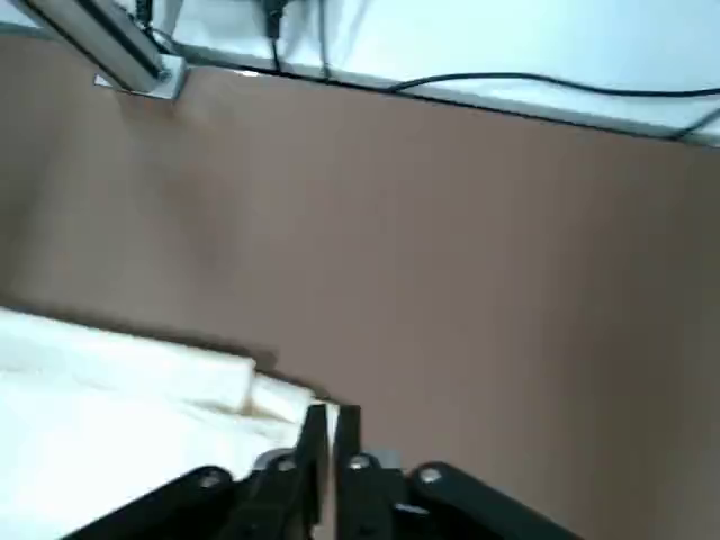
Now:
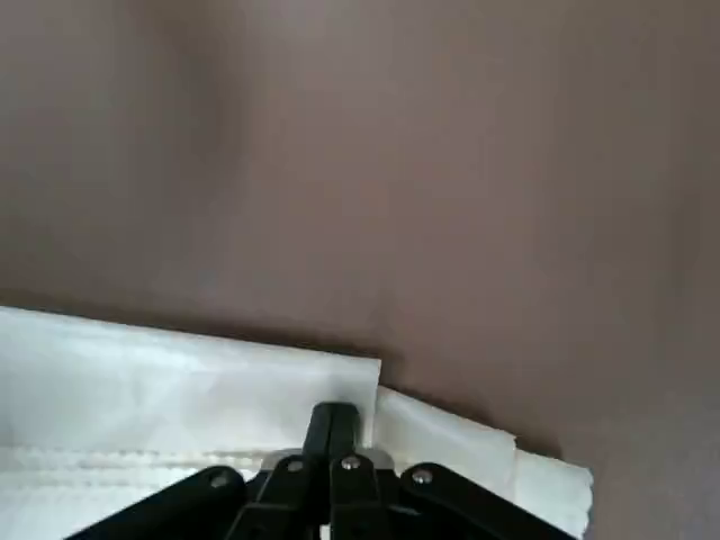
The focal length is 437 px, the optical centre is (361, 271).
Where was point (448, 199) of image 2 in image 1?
[297, 287]
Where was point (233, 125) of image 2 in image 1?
[202, 243]
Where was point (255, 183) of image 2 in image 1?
[211, 273]
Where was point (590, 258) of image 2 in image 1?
[356, 318]
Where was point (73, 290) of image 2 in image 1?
[119, 318]
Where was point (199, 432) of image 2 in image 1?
[176, 388]
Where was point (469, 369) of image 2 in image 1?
[300, 365]
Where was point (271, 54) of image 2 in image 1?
[223, 211]
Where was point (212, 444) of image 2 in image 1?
[181, 394]
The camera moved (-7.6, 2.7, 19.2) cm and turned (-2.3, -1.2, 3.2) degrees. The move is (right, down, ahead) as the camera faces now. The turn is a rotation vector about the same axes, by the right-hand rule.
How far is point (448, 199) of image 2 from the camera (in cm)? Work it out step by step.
Match in image 1: (297, 287)
Lens distortion: small
Corrected for the turn = (297, 287) rotated by (2.3, 1.2, -3.2) degrees = (307, 273)
Disparity in x = 307 - 448 = -141 px
Pixels from centre = 307 - 361 = -54 px
Depth = (focal length · move right - pixels from centre · move ahead) / disparity = (437 · (-7.6) - (-54) · 19.2) / (-141) = (-3321.2 - (-1036.8)) / (-141) = -2284.4 / (-141) = 16.2 cm
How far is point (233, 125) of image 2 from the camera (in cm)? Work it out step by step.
Match in image 1: (202, 243)
Lens distortion: small
Corrected for the turn = (202, 243) rotated by (2.3, 1.2, -3.2) degrees = (210, 234)
Disparity in y = 234 - 125 = 109 px
Pixels from centre = 234 - 271 = -37 px
Depth = (focal length · move down - pixels from centre · move ahead) / disparity = (437 · 2.7 - (-37) · 19.2) / 109 = (1179.9 - (-710.4)) / 109 = 1890.3 / 109 = 17.3 cm
